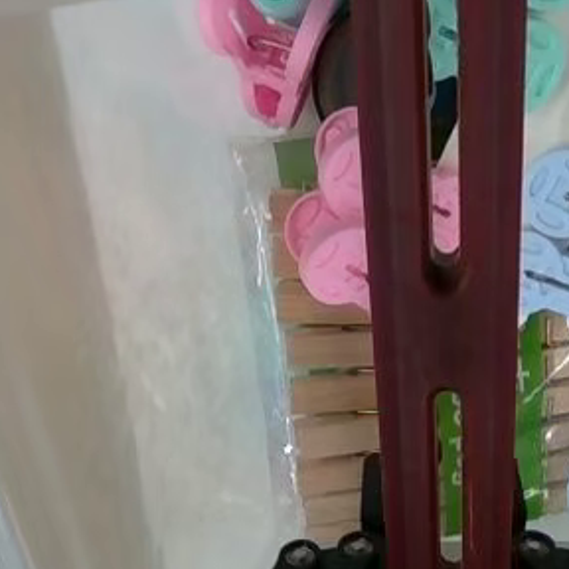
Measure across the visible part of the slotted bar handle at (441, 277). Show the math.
Physical size ~ 2.0 cm
Opposite edges: (370, 277), (518, 277)
Size in the image = 518 - 370 = 148 px
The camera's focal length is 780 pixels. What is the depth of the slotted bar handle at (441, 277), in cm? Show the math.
Depth = focal length * physical size / size in the image = 780 * 2.0 / 148 = 10.5 cm
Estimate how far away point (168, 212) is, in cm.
25.1
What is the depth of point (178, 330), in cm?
27.4
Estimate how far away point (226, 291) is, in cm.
26.5
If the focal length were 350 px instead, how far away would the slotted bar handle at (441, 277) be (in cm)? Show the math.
Depth = focal length * physical size / size in the image = 350 * 2.0 / 148 = 4.7 cm
